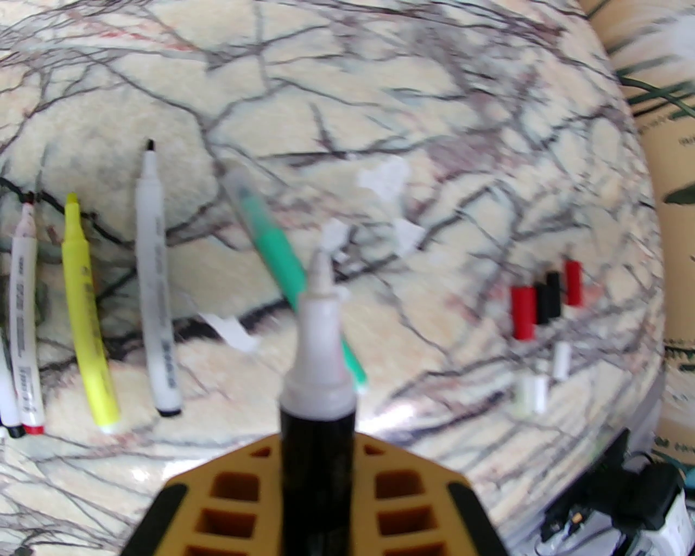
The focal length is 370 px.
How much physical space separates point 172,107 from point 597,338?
406 millimetres

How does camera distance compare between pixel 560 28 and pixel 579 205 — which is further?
pixel 560 28

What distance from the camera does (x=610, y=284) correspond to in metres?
0.28

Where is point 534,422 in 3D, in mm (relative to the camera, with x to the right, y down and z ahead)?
(181, 130, 238)

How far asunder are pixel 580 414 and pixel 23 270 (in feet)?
1.49

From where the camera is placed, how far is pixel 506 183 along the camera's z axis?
0.24 m

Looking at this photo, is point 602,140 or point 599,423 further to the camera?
point 602,140

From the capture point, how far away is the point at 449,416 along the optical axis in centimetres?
21.2

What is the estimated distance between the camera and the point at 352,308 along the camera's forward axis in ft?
0.64

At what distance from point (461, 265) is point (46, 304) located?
0.25 m

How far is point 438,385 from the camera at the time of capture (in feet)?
0.69

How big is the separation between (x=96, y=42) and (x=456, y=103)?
0.25 meters

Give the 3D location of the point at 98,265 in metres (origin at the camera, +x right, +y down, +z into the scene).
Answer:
(-0.111, -0.001, 0.158)

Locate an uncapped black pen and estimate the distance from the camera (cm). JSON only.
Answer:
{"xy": [317, 461], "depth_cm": 5.3}

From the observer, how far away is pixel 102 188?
0.16 metres

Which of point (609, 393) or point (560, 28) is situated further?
point (560, 28)

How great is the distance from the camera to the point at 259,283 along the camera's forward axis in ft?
0.60

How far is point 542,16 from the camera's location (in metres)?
0.29
